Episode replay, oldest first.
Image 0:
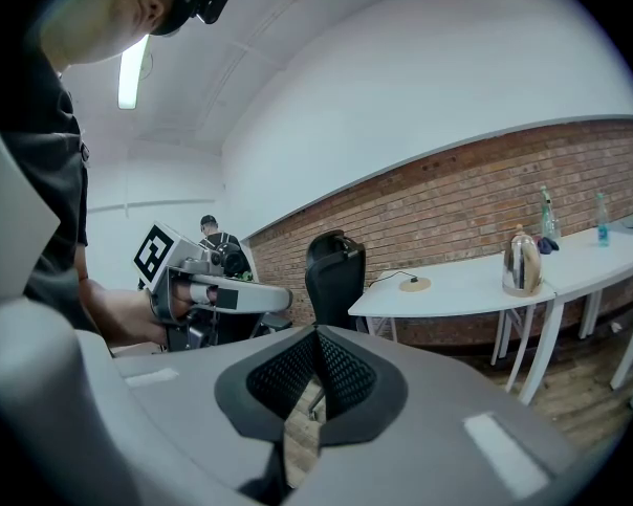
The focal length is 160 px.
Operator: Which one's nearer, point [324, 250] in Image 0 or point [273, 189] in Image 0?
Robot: Point [324, 250] in Image 0.
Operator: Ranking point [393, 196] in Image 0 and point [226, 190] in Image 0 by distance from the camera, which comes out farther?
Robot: Point [226, 190] in Image 0.
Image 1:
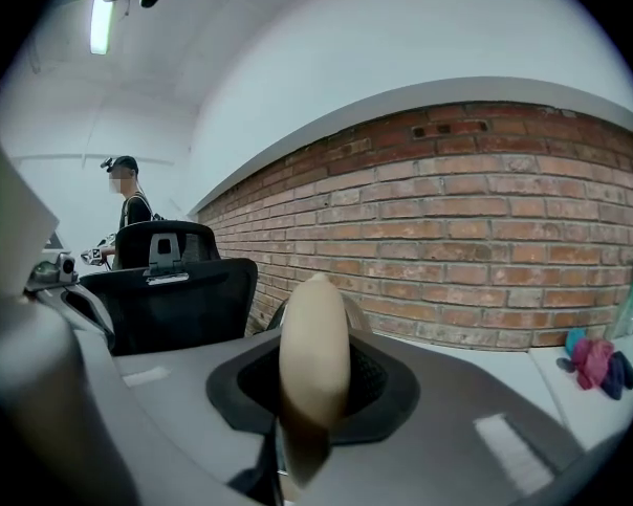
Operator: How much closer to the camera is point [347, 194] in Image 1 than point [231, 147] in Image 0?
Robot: 1.52 m.
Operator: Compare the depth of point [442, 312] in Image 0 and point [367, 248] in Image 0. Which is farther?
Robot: Point [367, 248] in Image 0.
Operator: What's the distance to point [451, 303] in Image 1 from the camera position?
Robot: 0.35 m.
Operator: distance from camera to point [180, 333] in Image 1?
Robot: 0.35 m.
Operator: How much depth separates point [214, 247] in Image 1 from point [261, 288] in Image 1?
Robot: 0.43 m.
